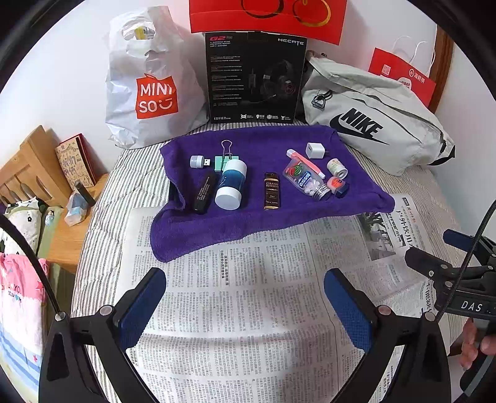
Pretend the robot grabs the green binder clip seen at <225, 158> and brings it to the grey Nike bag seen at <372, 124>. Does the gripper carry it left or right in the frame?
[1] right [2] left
[1] right

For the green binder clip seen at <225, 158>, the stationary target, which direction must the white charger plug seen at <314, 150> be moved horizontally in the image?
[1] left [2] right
[1] left

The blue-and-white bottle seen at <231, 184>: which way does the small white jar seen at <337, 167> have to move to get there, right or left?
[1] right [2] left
[2] left

